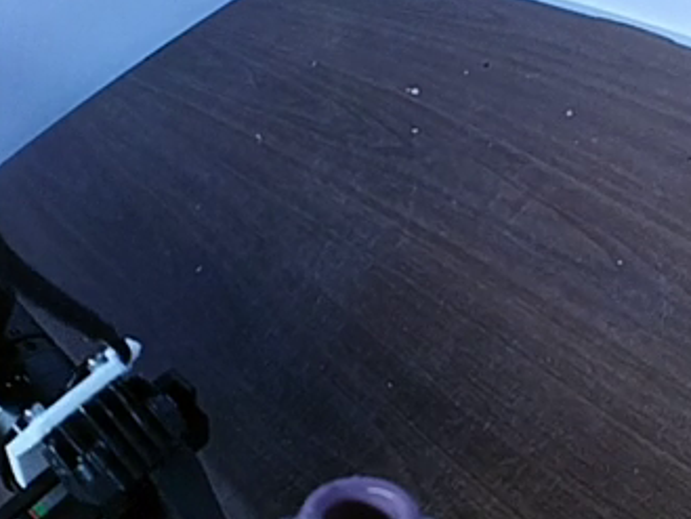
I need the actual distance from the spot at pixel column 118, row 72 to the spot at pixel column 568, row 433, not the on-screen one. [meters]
0.720
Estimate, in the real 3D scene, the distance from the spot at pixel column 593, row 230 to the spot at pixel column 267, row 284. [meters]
0.223
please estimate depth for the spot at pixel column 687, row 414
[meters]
0.340
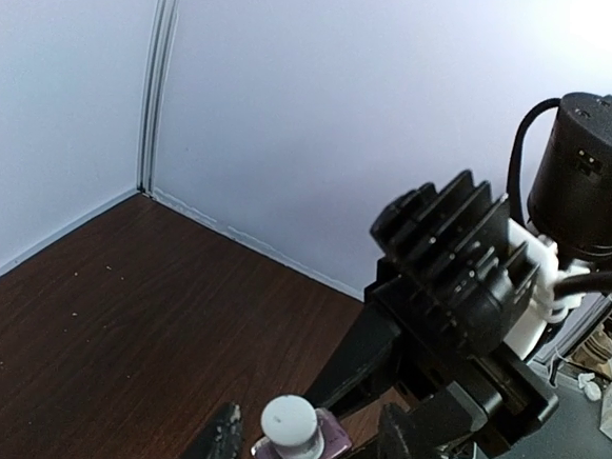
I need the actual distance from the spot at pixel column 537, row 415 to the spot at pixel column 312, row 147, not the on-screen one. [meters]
0.569
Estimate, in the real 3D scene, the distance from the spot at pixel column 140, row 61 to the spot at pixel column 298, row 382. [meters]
0.656
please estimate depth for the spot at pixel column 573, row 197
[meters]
0.116
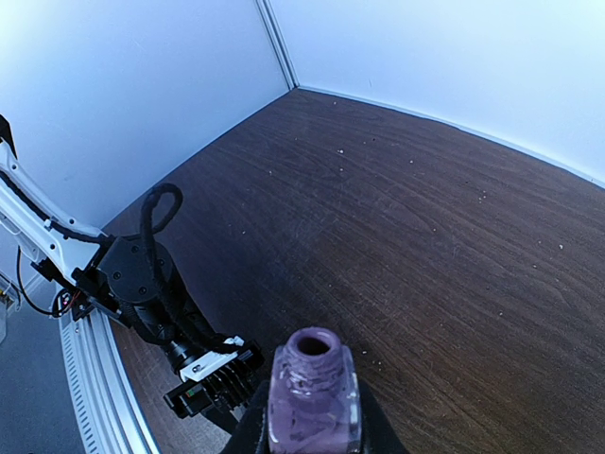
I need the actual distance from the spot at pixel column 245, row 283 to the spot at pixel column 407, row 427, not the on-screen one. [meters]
0.289
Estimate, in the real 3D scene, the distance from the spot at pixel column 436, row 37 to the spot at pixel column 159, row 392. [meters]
0.718
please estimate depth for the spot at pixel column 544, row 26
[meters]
0.312
